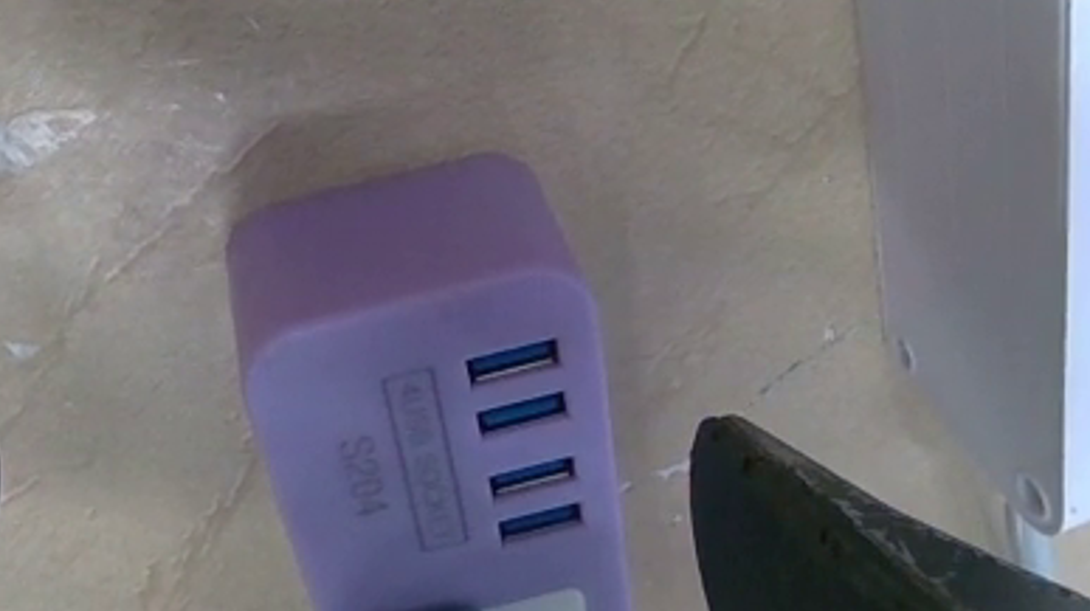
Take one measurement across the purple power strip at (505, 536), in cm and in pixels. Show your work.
Actual size ≈ 4.8 cm
Edges: (303, 568), (620, 519)
Size in pixels = √((620 − 303)² + (568 − 519)²) = 321 px
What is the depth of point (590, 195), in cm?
18.8
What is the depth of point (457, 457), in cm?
17.0
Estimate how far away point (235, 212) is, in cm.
18.0
